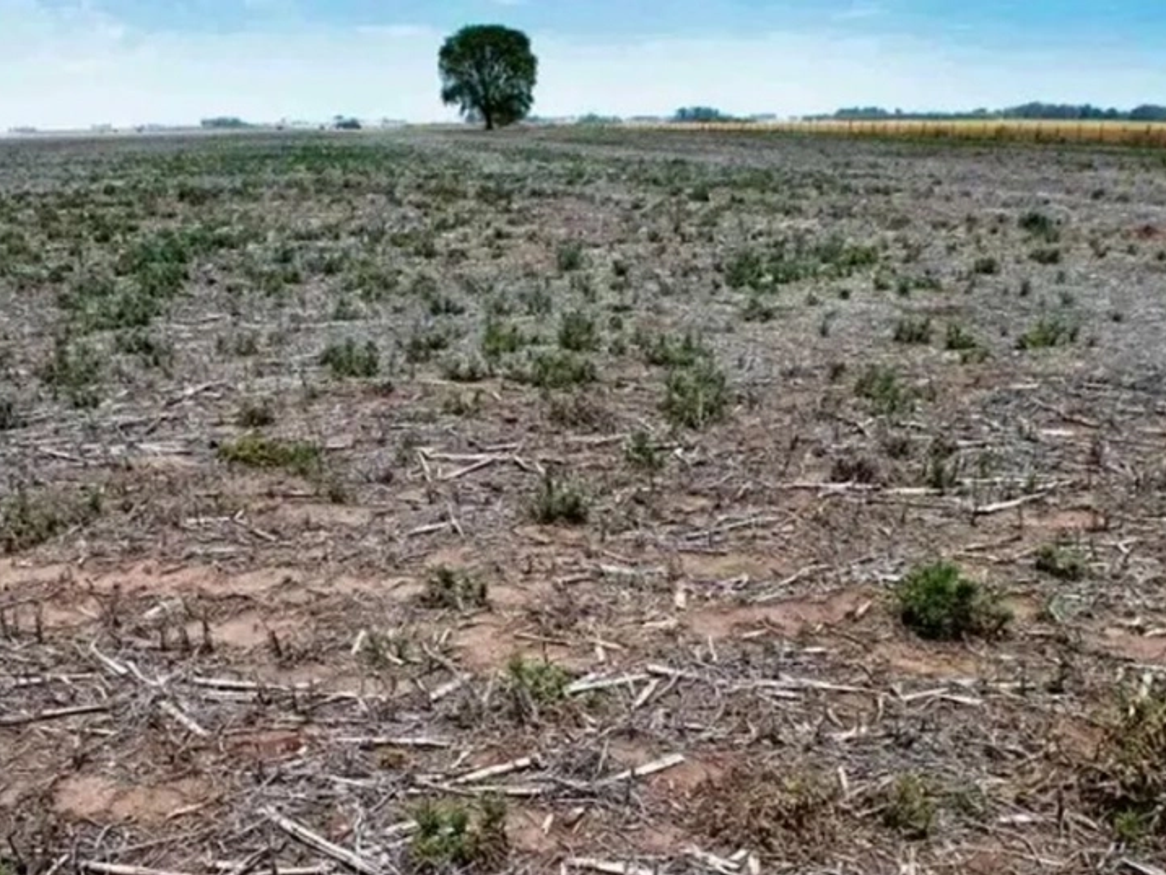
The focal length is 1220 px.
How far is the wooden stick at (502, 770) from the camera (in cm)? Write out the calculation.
Opposite edges: (454, 782), (538, 759)
Physical size ≈ 33.1 cm
Size in pixels = √((538 - 454)² + (782 - 759)²) = 87 px
Depth = focal length · physical size / size in pixels = 1220 · 33.1 / 87 = 464.2 cm
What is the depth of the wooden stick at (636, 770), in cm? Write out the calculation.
Opposite edges: (603, 785), (683, 755)
Physical size ≈ 33.2 cm
Size in pixels = √((683 - 603)² + (785 - 755)²) = 85 px
Depth = focal length · physical size / size in pixels = 1220 · 33.2 / 85 = 476.5 cm
